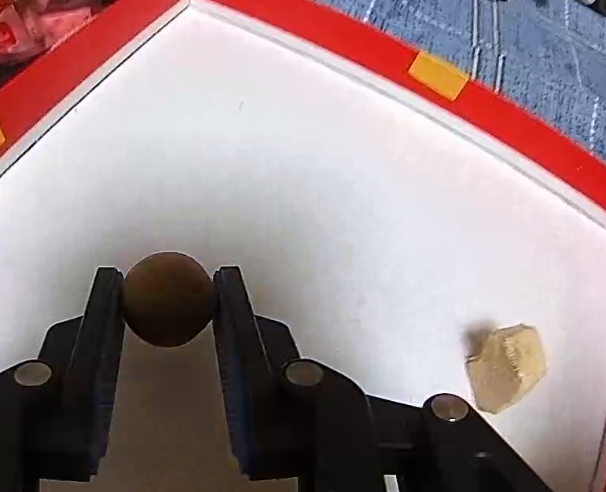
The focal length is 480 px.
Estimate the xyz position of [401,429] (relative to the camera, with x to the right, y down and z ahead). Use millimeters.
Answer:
(19, 33, 82)

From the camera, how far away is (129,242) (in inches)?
5.67

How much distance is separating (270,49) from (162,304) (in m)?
0.141

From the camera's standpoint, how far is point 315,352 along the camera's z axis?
5.67 inches

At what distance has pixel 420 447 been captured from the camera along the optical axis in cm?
7.8

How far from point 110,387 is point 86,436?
1.7 centimetres

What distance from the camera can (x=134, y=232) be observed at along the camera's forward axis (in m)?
0.146

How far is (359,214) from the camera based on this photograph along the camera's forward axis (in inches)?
6.79

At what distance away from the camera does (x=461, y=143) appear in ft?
0.674

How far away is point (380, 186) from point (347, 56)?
64 millimetres

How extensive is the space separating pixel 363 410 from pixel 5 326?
0.339 feet

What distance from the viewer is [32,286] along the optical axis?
0.421 ft

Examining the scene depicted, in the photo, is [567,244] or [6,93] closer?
[6,93]

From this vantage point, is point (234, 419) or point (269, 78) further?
point (269, 78)

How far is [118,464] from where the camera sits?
0.374 ft

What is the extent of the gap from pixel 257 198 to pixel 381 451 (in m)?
0.105

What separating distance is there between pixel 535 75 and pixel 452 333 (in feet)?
0.607

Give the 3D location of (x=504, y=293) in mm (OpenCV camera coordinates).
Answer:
(77, 20, 172)

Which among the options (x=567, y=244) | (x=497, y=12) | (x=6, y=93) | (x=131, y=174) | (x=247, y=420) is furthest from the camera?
(x=497, y=12)

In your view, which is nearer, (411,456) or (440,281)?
(411,456)

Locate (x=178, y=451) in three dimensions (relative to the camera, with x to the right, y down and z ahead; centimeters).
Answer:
(-3.0, 5.7, 12.0)

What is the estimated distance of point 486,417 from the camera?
0.148 meters

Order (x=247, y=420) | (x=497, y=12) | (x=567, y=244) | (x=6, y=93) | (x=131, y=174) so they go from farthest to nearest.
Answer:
(x=497, y=12) → (x=567, y=244) → (x=131, y=174) → (x=6, y=93) → (x=247, y=420)
